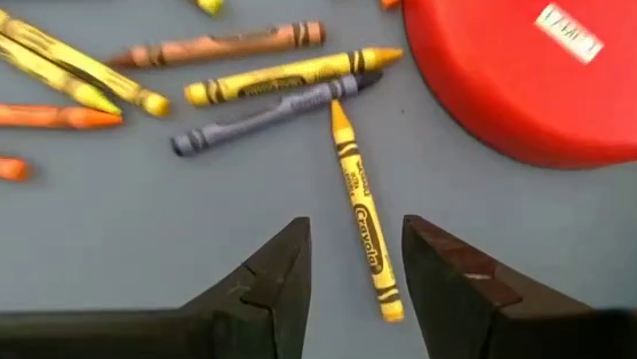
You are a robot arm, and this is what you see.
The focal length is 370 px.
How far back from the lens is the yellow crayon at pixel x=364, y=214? About 14.9 cm
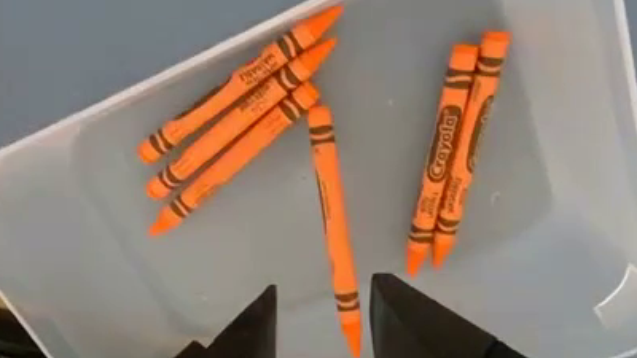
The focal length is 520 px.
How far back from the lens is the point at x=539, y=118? About 20.1 cm
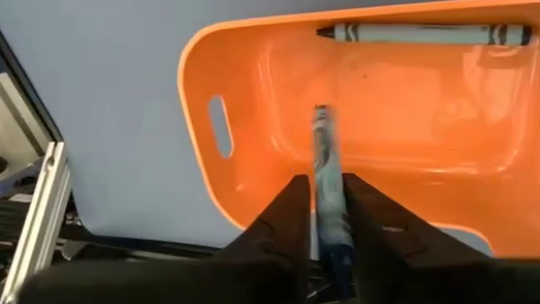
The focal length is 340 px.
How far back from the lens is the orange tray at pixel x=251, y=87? About 18.3 cm
